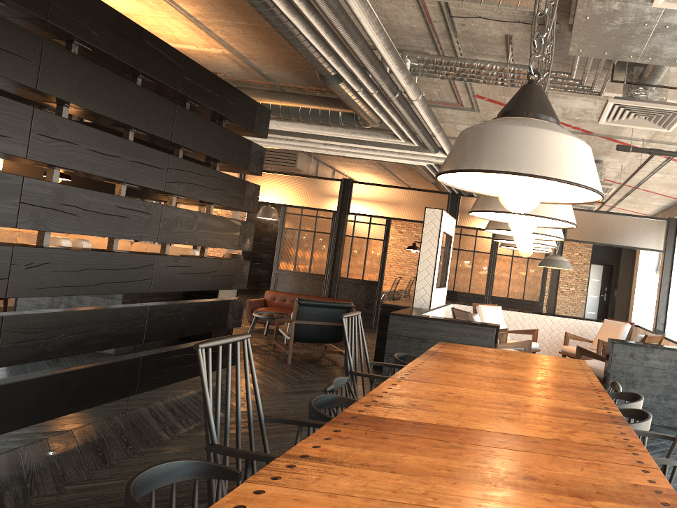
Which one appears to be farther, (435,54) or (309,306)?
(309,306)

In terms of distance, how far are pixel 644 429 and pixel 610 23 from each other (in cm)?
223

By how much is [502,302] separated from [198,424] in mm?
7457

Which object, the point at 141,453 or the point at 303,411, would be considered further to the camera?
the point at 303,411

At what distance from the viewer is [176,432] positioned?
4553mm

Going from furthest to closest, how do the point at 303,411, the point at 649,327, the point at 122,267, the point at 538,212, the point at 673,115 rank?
the point at 649,327, the point at 303,411, the point at 122,267, the point at 673,115, the point at 538,212

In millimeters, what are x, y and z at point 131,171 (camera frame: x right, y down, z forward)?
(-1362, -571, 4642)

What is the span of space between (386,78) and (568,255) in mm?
11093

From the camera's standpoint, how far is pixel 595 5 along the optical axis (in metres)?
2.88

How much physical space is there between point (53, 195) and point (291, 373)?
11.4 ft

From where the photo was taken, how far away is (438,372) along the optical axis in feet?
10.5

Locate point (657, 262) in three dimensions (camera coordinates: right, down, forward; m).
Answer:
(7.36, 0.18, 12.34)

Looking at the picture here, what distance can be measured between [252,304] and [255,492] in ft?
28.7

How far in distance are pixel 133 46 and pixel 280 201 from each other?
6872 mm

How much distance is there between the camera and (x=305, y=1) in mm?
3457

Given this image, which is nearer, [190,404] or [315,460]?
[315,460]

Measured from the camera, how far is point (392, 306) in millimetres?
7538

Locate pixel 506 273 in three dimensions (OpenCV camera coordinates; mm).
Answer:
(3190, 372, 11018)

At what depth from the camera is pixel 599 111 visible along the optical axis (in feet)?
17.4

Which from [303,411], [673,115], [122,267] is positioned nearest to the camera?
[673,115]

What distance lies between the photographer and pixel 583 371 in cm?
361

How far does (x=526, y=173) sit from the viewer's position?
101cm

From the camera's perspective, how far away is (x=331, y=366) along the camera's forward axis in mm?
7479
